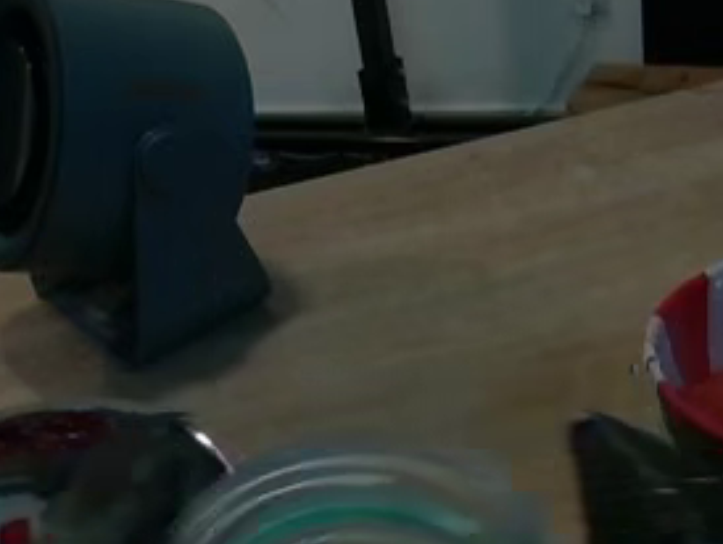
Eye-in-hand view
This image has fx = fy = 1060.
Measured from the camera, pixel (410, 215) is 599 millimeters away.
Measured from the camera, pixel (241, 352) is 496 millimeters away.
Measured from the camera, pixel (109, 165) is 475 millimeters away.
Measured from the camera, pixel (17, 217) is 496 millimeters away.
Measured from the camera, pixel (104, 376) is 510 millimeters away.
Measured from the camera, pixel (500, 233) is 558 millimeters away.
